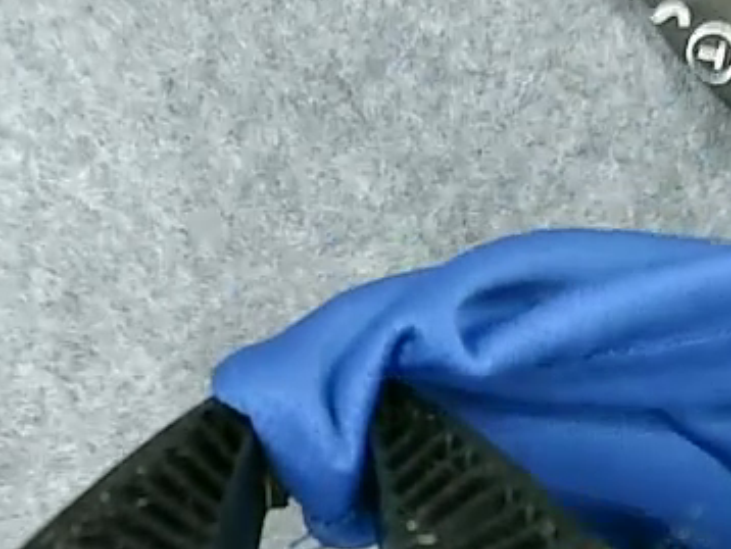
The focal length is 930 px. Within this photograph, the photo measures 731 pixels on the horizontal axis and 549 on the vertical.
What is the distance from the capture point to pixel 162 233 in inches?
8.09

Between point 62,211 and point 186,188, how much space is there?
2.8 cm

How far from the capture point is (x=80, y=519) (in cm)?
9.7

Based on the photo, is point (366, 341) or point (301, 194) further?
point (301, 194)

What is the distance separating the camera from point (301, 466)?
120 millimetres

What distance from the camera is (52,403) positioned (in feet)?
0.69

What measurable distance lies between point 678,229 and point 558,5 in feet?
0.18

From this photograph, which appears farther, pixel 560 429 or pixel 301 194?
pixel 301 194

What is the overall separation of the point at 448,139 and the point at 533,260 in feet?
0.24

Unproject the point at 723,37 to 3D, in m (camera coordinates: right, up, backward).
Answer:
(0.075, 0.049, -0.193)

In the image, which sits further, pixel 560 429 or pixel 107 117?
pixel 107 117

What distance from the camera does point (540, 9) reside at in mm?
200

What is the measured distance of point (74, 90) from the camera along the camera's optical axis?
20.2cm

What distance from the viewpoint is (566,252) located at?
136mm

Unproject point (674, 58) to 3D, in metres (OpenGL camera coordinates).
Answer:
(0.068, 0.047, -0.202)

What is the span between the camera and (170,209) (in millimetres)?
205

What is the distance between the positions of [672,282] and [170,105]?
118 millimetres

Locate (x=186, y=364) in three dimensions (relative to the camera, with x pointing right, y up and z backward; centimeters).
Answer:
(-4.0, -2.0, -20.9)

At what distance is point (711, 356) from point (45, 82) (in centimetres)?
14.7

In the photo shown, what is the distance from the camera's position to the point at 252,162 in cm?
20.4

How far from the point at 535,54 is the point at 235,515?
132 millimetres
